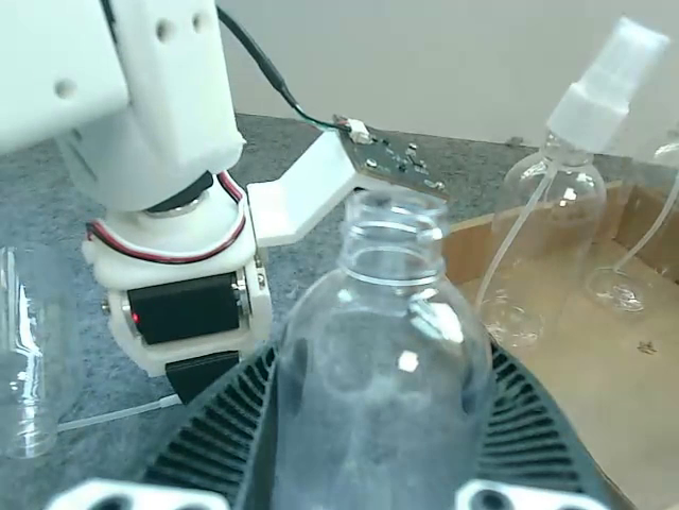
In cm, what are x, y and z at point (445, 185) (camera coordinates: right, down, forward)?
(7.1, -5.4, 36.6)

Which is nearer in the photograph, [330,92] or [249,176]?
[249,176]

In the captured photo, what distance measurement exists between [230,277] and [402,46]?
0.317 metres

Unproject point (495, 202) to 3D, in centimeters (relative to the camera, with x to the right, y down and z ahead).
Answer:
(10.5, -3.9, 34.9)

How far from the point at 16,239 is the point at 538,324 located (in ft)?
1.075

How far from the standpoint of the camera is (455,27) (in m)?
0.375

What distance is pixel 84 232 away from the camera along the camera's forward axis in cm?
32.1

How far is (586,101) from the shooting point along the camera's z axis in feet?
0.549

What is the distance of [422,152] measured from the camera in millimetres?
406

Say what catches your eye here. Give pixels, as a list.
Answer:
- uncapped bottle (381,344)

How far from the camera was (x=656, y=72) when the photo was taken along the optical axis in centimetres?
35.7

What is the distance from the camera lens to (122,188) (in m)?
0.124

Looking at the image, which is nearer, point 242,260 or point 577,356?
point 242,260

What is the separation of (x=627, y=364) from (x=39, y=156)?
1.475ft

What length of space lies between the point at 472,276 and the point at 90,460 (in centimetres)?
20.8

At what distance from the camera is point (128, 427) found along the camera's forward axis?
211 millimetres

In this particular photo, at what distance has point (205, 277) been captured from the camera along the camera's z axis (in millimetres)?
143

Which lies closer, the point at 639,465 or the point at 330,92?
the point at 639,465
